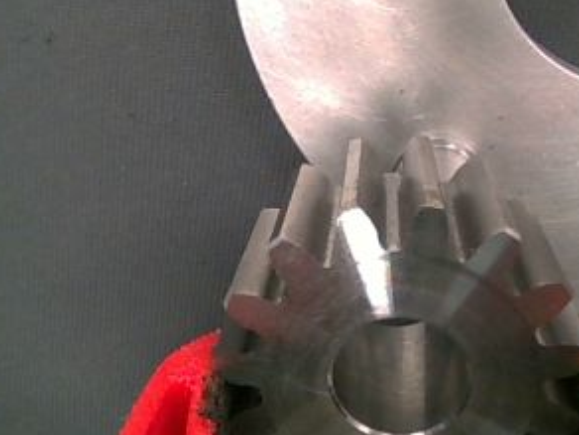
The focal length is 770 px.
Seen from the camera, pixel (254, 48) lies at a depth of 12.9 centimeters.
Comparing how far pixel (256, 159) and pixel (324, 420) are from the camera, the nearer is pixel (324, 420).
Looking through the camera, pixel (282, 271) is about 8.0 centimeters away.
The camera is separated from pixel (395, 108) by 12.8 centimeters.
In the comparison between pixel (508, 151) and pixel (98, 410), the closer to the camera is pixel (508, 151).
